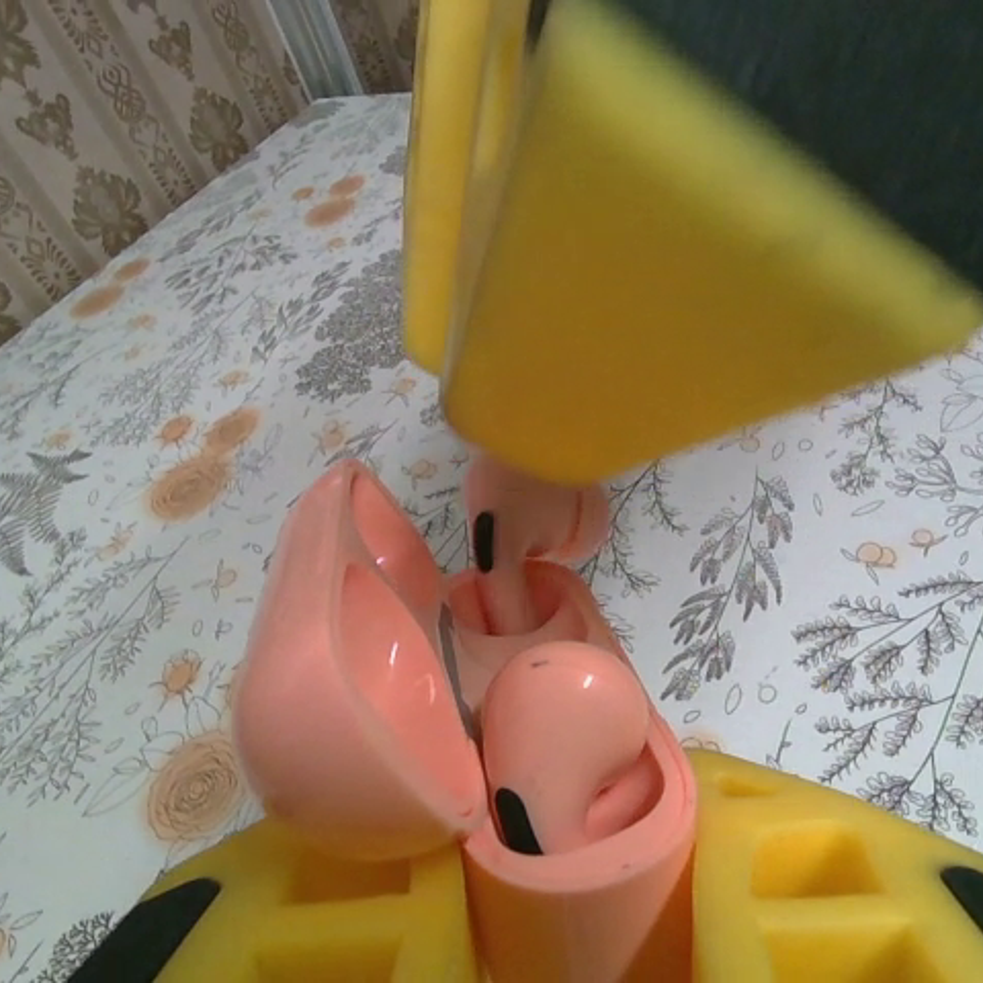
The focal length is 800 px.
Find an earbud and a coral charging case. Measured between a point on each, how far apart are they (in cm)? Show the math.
Earbud: at (566, 711), depth ≈ 6.7 cm
Coral charging case: at (361, 756), depth ≈ 5.6 cm
Difference across the image ≈ 1.4 cm
Depth difference = 6.7 − 5.6 = 1.1 cm
Distance = √(difference across the image² + depth difference²) = √(1.4² + 1.1²) = 1.8 cm
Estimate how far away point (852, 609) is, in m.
0.279
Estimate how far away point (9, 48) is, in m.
0.559
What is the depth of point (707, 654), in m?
0.279
